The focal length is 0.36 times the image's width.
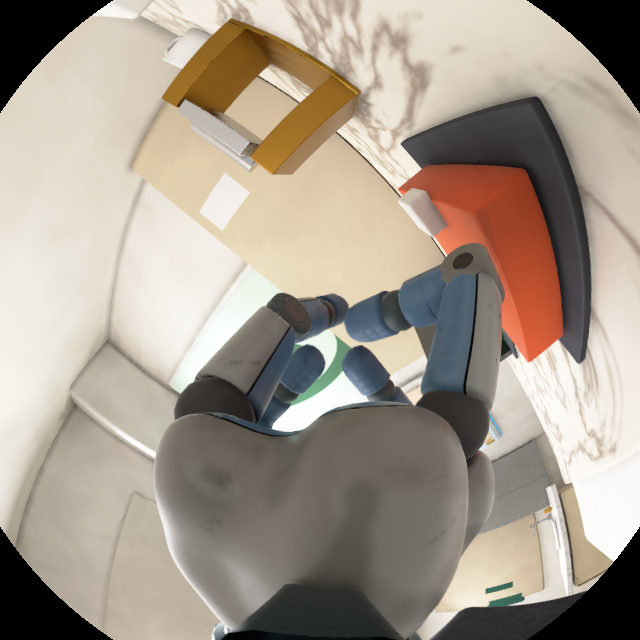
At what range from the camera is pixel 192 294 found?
0.964m

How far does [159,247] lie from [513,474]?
4.354 metres

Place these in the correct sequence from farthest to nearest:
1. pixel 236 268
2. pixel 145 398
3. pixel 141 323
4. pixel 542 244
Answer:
pixel 145 398, pixel 141 323, pixel 236 268, pixel 542 244

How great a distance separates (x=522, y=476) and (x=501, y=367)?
2516 mm

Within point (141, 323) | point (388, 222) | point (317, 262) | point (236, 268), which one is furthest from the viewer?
point (141, 323)

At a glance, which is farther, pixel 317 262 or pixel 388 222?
pixel 317 262

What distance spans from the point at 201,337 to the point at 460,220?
1.181 metres

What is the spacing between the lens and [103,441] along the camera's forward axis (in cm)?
102.0

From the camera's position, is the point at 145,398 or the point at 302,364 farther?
the point at 145,398

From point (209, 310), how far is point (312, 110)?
101.0cm

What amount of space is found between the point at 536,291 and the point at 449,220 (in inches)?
2.79

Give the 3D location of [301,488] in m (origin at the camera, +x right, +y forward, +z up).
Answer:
(-0.003, 0.026, -0.024)

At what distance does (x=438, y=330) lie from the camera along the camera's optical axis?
63mm

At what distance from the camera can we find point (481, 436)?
1.57 inches

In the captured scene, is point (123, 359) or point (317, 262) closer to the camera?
point (317, 262)

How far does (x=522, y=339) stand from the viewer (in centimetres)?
11.6

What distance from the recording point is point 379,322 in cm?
9.9

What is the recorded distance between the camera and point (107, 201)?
1.683 feet

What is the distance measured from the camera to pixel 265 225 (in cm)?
64.9

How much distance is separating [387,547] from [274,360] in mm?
60

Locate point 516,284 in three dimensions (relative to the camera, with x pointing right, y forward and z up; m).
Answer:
(0.108, 0.093, 0.020)

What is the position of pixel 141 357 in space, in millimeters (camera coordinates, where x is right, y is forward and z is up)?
(-1295, 1299, -272)

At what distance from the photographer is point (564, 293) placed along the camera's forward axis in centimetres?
9.1
